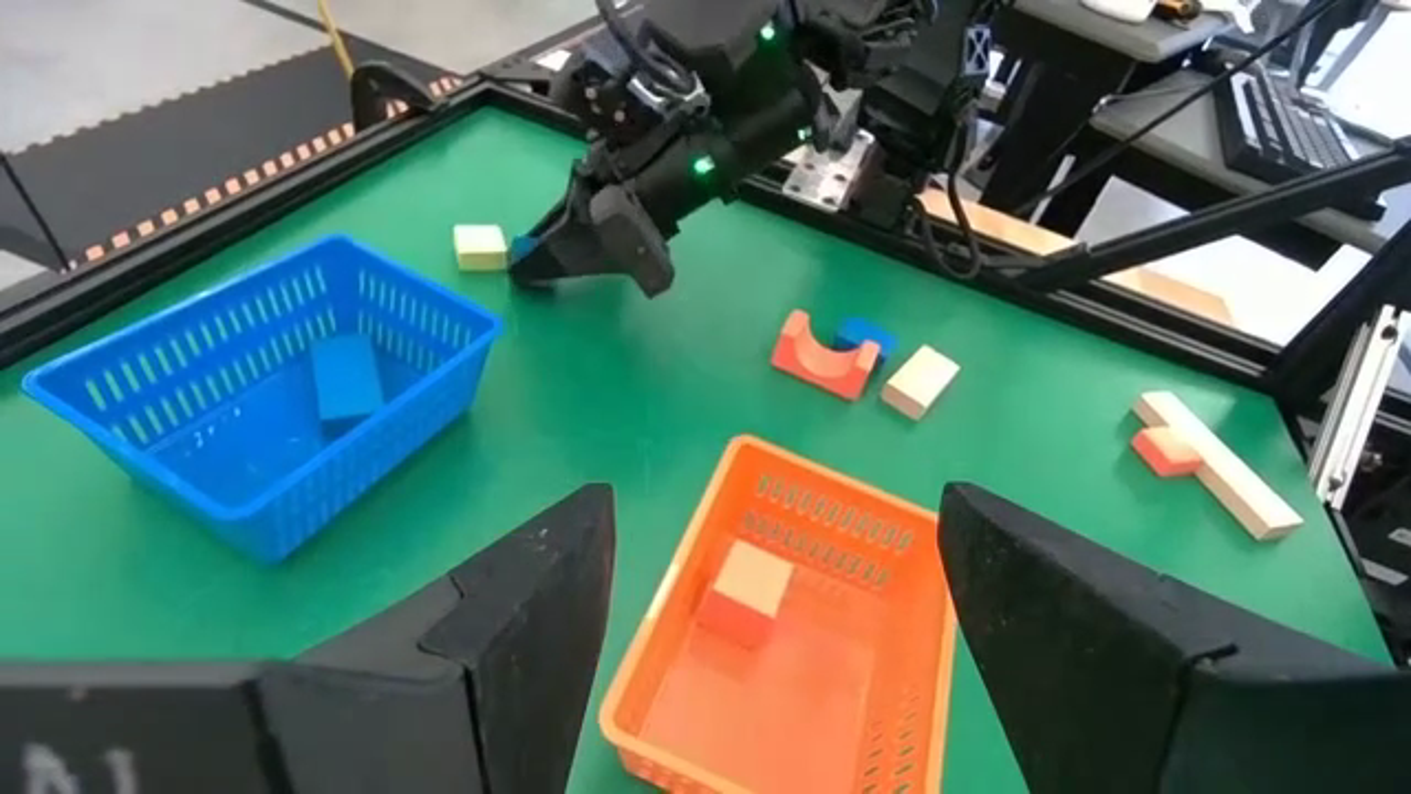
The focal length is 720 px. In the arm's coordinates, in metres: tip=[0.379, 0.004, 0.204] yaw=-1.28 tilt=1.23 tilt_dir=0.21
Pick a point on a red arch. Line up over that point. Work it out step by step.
Red arch: pixel (821, 351)
Spot straight below the gripper: below the picture
Gap right in the picture: about 0.100 m
Gap up in the picture: about 0.303 m
Picture right, in the arm's axes = (cos(yaw), sin(yaw)) = (cos(-1.28), sin(-1.28)) = (0.287, -0.958)
Picture up, in the arm's axes = (-sin(yaw), cos(yaw)) = (0.958, 0.287)
Move = gap right * picture right + gap up * picture up = 0.100 * (0.287, -0.958) + 0.303 * (0.958, 0.287) = (0.319, -0.009) m
Target = tip + move = (0.379, 0.004) + (0.319, -0.009) = (0.698, -0.005) m
Distance to move = sqrt(0.319^2 + (-0.009)^2) = 0.319 m
Lined up before the move (within 0.02 m)? 0.319 >= 0.02, so no
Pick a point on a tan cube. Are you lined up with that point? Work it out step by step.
Tan cube: pixel (920, 380)
Spot straight below the gripper: below the picture
Gap right in the picture: about 0.168 m
Gap up in the picture: about 0.296 m
Picture right, in the arm's axes = (cos(yaw), sin(yaw)) = (cos(-1.28), sin(-1.28)) = (0.287, -0.958)
Picture up, in the arm's axes = (-sin(yaw), cos(yaw)) = (0.958, 0.287)
Move = gap right * picture right + gap up * picture up = 0.168 * (0.287, -0.958) + 0.296 * (0.958, 0.287) = (0.332, -0.076) m
Target = tip + move = (0.379, 0.004) + (0.332, -0.076) = (0.711, -0.072) m
Distance to move = sqrt(0.332^2 + (-0.076)^2) = 0.341 m
Lined up (within 0.02 m)? 0.341 >= 0.02, so no
